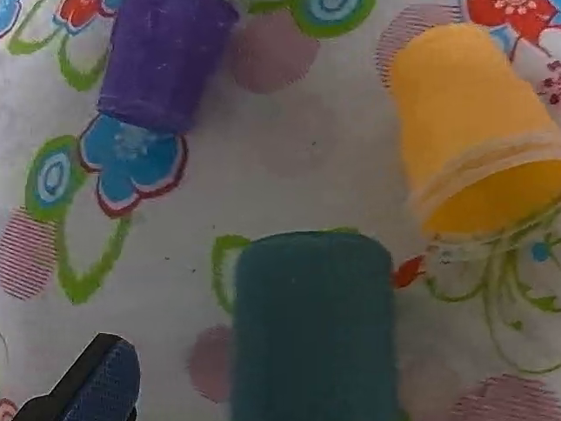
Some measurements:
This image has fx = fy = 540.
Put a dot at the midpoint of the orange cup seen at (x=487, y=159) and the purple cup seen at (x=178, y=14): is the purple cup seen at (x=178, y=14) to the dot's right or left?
left

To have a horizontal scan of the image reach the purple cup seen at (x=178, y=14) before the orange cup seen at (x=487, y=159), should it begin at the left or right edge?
left

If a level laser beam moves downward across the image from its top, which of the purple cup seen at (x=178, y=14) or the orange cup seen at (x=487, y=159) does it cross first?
the purple cup

